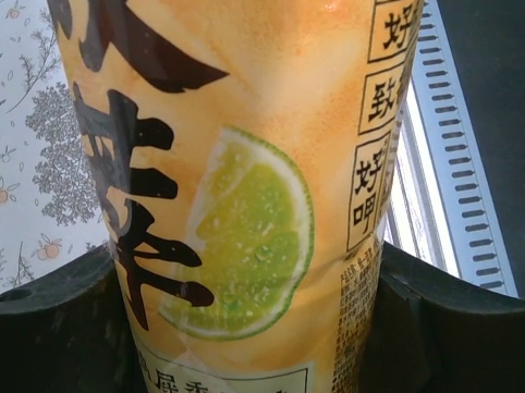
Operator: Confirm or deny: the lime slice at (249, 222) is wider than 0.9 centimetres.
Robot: Yes.
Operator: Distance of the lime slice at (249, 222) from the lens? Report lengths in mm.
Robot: 65 millimetres or so.
